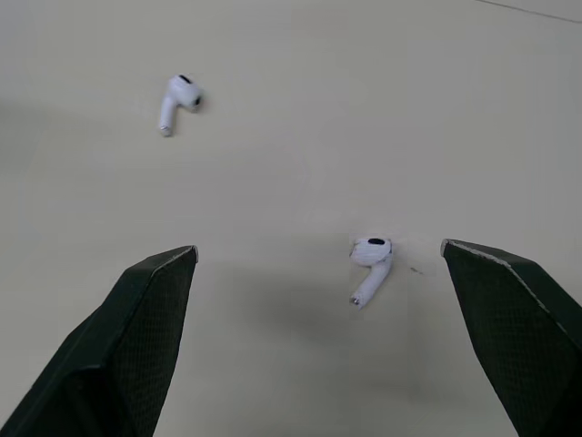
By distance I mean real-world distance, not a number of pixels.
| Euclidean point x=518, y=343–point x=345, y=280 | 8 cm |
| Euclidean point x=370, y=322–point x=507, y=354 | 7 cm |
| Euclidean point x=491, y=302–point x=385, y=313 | 7 cm |
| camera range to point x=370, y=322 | 14 cm |
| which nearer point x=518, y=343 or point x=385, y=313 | point x=518, y=343 |
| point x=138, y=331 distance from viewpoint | 6 cm |
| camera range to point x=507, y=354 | 7 cm |
